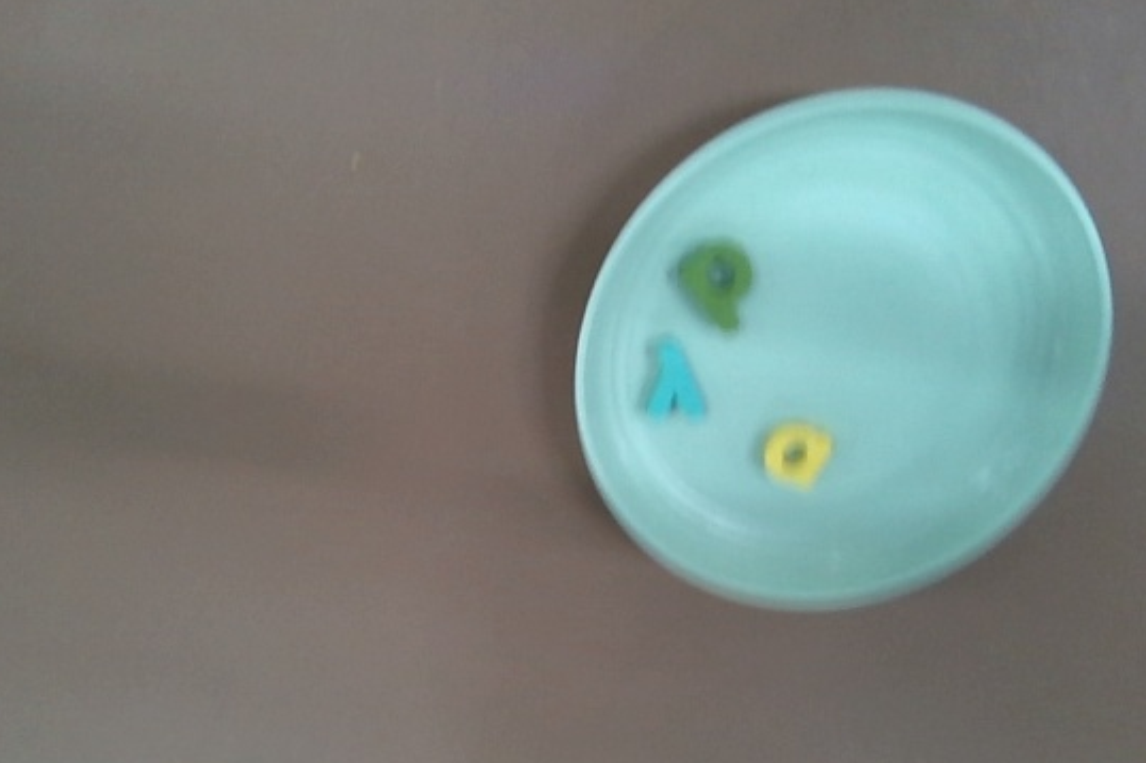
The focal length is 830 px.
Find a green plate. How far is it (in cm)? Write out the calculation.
Position in the image: (870, 273)
Edge pixels: (592, 474), (1093, 223)
Apparent size = √((1093 - 592)² + (474 - 223)²) = 560 px
True size ≈ 19.9 cm
Distance = focal length · true size / apparent size = 830 · 19.9 / 560 = 29.5 cm
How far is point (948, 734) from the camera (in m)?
0.420
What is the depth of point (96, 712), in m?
0.423
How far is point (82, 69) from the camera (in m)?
0.288
